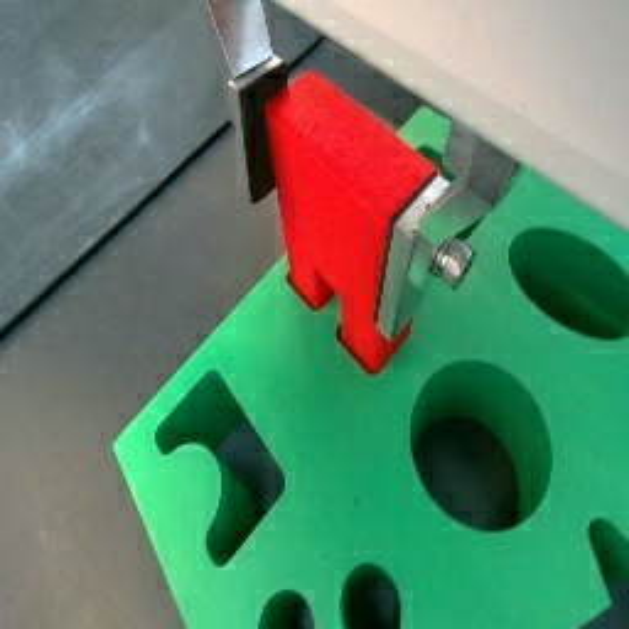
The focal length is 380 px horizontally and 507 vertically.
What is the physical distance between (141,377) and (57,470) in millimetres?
67

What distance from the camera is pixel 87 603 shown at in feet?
0.69

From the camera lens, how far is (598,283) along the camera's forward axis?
7.14 inches

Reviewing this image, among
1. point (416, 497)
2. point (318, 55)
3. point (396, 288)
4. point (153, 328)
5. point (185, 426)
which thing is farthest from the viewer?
point (318, 55)

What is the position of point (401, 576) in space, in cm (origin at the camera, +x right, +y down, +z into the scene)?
(3.4, 7.1, 13.8)

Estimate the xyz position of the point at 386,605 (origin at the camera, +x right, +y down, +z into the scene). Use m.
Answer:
(0.037, 0.102, 0.178)

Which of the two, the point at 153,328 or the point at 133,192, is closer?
the point at 153,328

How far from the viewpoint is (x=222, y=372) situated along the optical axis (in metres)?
0.19

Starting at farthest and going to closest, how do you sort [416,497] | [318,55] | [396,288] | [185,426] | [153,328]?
[318,55] → [153,328] → [185,426] → [416,497] → [396,288]

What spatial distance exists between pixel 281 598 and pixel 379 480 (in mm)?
51

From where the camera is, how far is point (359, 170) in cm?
12.4

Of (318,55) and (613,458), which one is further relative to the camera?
(318,55)

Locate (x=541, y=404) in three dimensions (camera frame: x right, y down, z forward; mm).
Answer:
(96, 28, 155)

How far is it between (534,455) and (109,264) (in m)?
0.31

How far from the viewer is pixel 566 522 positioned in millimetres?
137

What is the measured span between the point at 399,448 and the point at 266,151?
0.11m

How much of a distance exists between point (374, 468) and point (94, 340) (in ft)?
0.75

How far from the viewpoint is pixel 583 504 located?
0.453 feet

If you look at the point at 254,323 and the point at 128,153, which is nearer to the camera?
the point at 254,323

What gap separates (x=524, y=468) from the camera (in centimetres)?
17.6

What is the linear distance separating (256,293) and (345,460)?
0.08m

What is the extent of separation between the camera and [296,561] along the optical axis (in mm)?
147

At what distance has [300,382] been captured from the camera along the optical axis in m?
0.18
